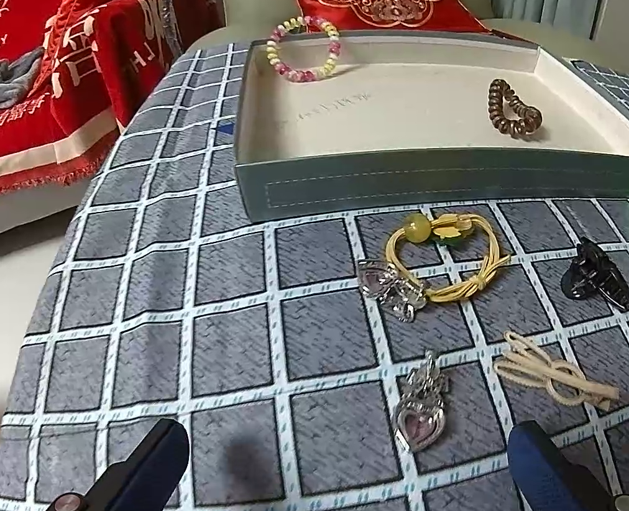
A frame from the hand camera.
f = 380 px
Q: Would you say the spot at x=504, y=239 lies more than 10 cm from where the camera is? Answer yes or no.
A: yes
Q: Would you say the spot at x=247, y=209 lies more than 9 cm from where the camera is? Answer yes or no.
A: yes
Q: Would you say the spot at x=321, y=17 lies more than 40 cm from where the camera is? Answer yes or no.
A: yes
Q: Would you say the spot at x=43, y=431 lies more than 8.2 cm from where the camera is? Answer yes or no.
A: yes
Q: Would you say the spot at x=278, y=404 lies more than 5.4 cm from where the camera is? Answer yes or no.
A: yes
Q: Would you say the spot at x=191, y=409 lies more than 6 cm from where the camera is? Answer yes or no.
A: yes
